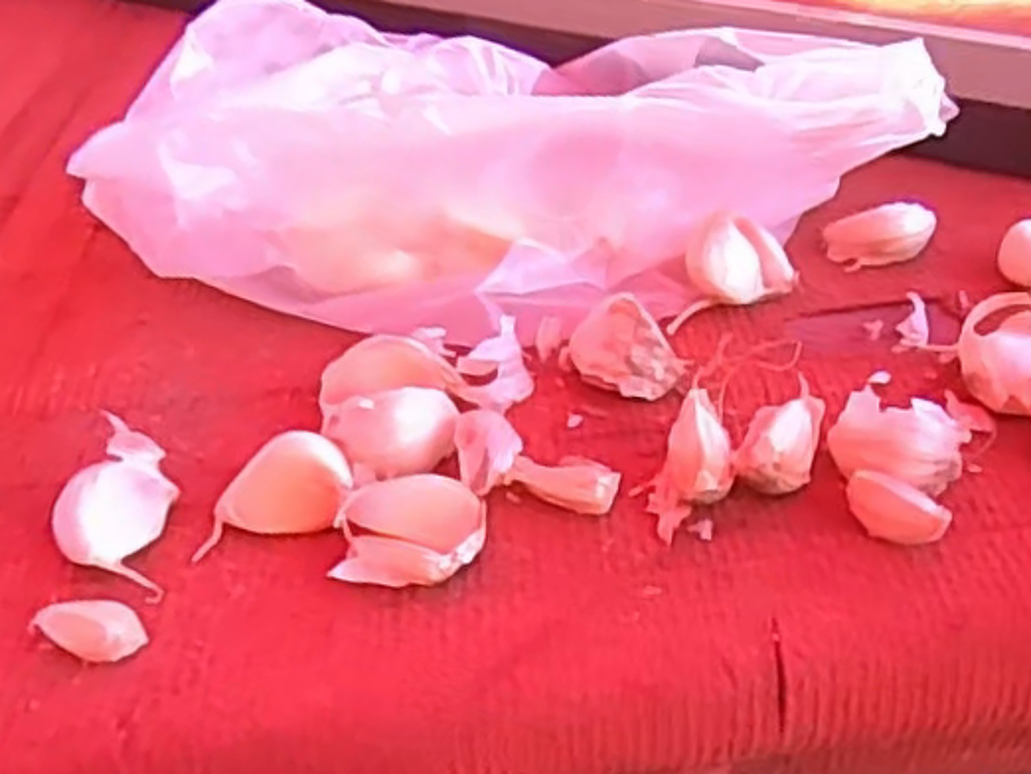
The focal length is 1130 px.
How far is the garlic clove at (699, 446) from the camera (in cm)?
27.2
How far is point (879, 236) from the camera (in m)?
0.351
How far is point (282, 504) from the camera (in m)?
0.258
